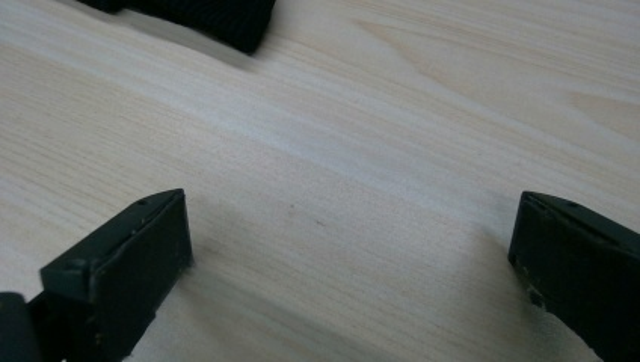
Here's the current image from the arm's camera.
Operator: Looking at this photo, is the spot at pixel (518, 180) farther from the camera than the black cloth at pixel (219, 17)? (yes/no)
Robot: No
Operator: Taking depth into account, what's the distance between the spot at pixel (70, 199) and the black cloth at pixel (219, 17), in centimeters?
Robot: As the crow flies, the spot at pixel (70, 199) to the black cloth at pixel (219, 17) is 8.9 centimeters.
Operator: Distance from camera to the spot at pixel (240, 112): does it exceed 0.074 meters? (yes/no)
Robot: Yes
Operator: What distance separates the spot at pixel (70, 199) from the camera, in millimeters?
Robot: The distance from the camera to the spot at pixel (70, 199) is 107 millimeters.
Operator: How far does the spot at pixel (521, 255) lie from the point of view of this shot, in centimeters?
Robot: The spot at pixel (521, 255) appears at a camera distance of 8.2 centimeters.
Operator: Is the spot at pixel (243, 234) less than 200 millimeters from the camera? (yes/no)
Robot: Yes
